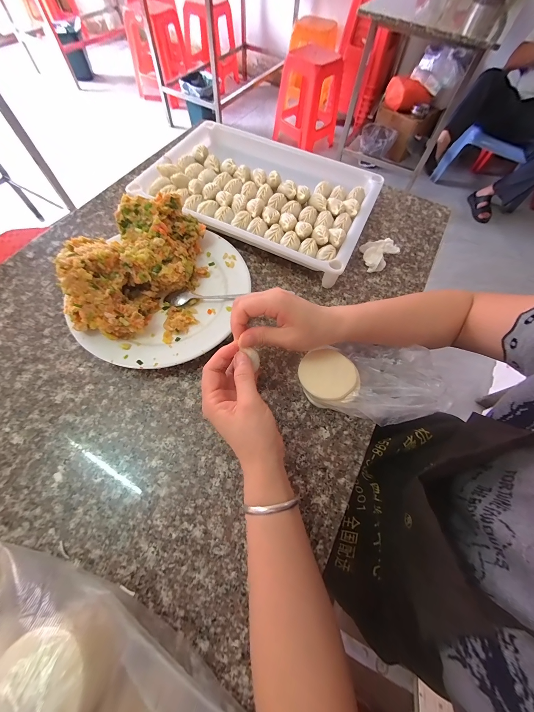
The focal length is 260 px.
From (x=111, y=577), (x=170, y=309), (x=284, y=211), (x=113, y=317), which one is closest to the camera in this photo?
(x=111, y=577)

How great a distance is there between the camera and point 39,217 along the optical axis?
1.415 meters

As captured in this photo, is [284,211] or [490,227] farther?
[490,227]

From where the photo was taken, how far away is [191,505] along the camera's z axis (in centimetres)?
27.6

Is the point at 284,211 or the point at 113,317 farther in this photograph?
the point at 284,211

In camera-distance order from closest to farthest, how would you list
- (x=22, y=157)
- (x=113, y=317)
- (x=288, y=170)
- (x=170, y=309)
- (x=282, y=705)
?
1. (x=282, y=705)
2. (x=113, y=317)
3. (x=170, y=309)
4. (x=288, y=170)
5. (x=22, y=157)

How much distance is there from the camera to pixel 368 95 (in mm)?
1792

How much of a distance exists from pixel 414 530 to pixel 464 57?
2625mm

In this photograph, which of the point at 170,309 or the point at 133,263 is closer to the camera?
the point at 133,263

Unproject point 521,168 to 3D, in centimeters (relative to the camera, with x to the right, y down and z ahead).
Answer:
(140.6, -103.8, 141.2)

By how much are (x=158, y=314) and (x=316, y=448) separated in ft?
0.911

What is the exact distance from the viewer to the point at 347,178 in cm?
49.0

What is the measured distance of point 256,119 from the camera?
6.578 feet

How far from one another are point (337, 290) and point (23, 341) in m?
0.453

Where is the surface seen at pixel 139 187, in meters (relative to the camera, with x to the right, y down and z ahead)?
(-0.210, -0.278, 0.422)

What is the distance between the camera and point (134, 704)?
0.179 m

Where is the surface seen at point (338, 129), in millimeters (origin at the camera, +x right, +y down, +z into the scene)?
(561, -1779, 2007)

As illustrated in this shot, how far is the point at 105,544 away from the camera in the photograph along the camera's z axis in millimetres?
258

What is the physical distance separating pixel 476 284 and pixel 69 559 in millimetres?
1974

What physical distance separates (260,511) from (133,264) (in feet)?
1.022

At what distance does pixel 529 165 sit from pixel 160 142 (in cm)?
254.1

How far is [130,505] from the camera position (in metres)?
0.273

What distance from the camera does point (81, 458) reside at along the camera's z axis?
0.289m
